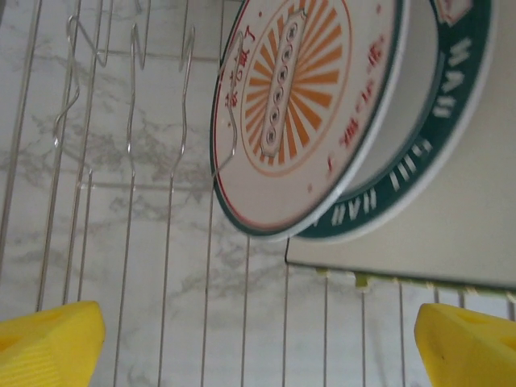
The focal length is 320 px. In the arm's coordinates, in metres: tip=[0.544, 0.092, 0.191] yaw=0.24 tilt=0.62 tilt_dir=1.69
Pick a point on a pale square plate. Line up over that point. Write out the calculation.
Pale square plate: at (452, 242)
Going straight down, the gripper lands at: (243, 278)
Offset right in the image ≈ 0.089 m
Offset up in the image ≈ 0.024 m
Image right, in the arm's axes = (cos(yaw), sin(yaw)) = (cos(0.24), sin(0.24)) = (0.971, 0.238)
Image up, in the arm's axes = (-sin(yaw), cos(yaw)) = (-0.238, 0.971)
Move = offset right × image right + offset up × image up = 0.089 × (0.971, 0.238) + 0.024 × (-0.238, 0.971) = (0.081, 0.044) m
Goal = tip + move = (0.544, 0.092) + (0.081, 0.044) = (0.625, 0.136) m
Length of the move = √(0.081² + 0.044²) = 0.092 m
Lined up already (within 0.02 m)? 0.092 ≥ 0.02, so no
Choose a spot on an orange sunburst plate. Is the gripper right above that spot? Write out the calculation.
Orange sunburst plate: at (297, 113)
Going straight down, the gripper lands at: (243, 278)
Offset right in the image ≈ 0.026 m
Offset up in the image ≈ 0.097 m
Image right, in the arm's axes = (cos(yaw), sin(yaw)) = (cos(0.24), sin(0.24)) = (0.971, 0.238)
Image up, in the arm's axes = (-sin(yaw), cos(yaw)) = (-0.238, 0.971)
Move = offset right × image right + offset up × image up = 0.026 × (0.971, 0.238) + 0.097 × (-0.238, 0.971) = (0.002, 0.100) m
Goal = tip + move = (0.544, 0.092) + (0.002, 0.100) = (0.546, 0.192) m
Length of the move = √(0.002² + 0.100²) = 0.100 m
Lined up (within 0.02 m)? 0.100 ≥ 0.02, so no
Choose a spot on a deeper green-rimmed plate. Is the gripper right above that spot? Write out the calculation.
Deeper green-rimmed plate: at (439, 121)
Going straight down, the gripper lands at: (243, 278)
Offset right in the image ≈ 0.075 m
Offset up in the image ≈ 0.072 m
Image right, in the arm's axes = (cos(yaw), sin(yaw)) = (cos(0.24), sin(0.24)) = (0.971, 0.238)
Image up, in the arm's axes = (-sin(yaw), cos(yaw)) = (-0.238, 0.971)
Move = offset right × image right + offset up × image up = 0.075 × (0.971, 0.238) + 0.072 × (-0.238, 0.971) = (0.056, 0.088) m
Goal = tip + move = (0.544, 0.092) + (0.056, 0.088) = (0.600, 0.180) m
Length of the move = √(0.056² + 0.088²) = 0.104 m
Lined up (within 0.02 m)? 0.104 ≥ 0.02, so no
